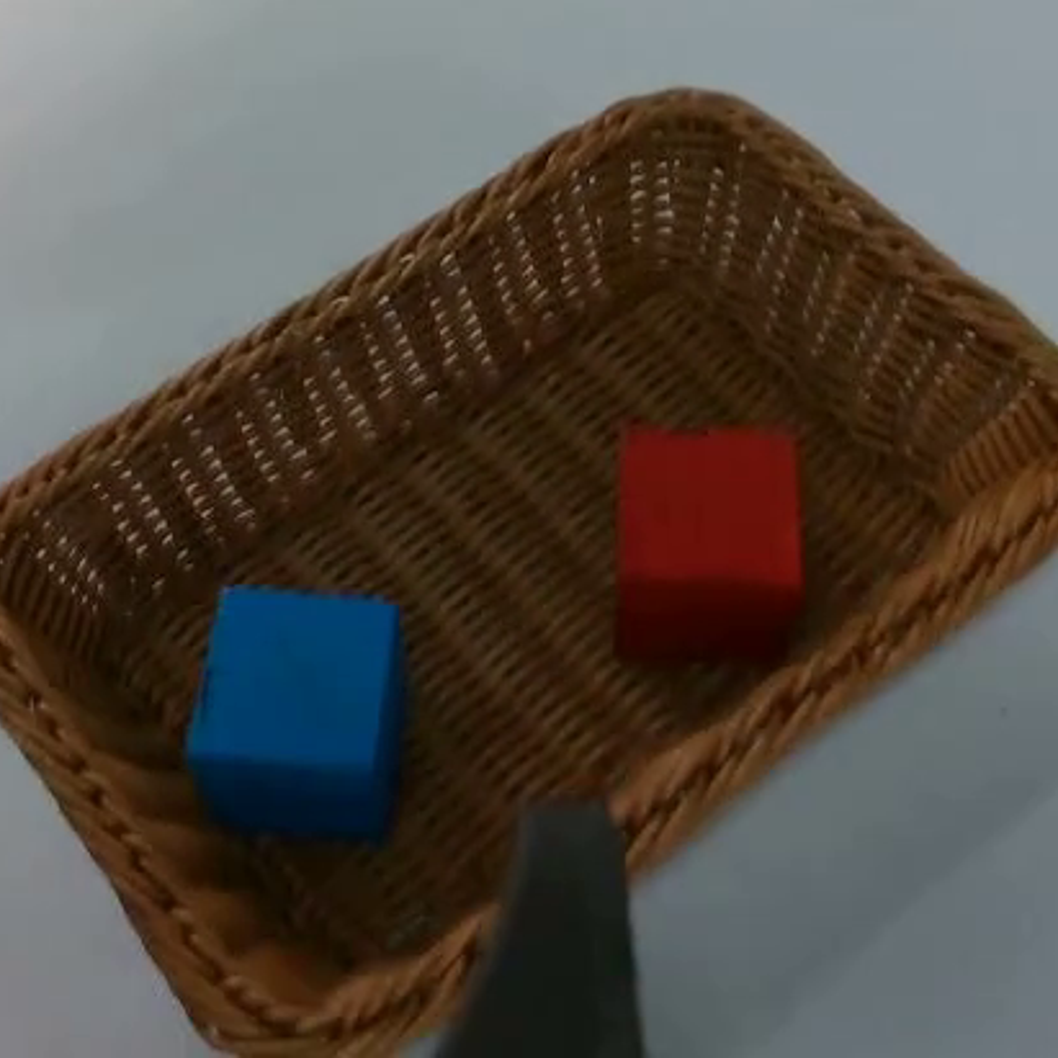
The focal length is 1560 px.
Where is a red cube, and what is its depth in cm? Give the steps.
Pixel: (706, 539)
Edge pixels: (710, 431), (710, 660)
Size in pixels = 660 - 431 = 229 px
Real size ≈ 6.7 cm
Depth = focal length * real size / size in pixels = 1560 * 6.7 / 229 = 45.6 cm
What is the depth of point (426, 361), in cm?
50.6
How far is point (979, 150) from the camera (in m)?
0.572
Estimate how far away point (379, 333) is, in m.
0.488
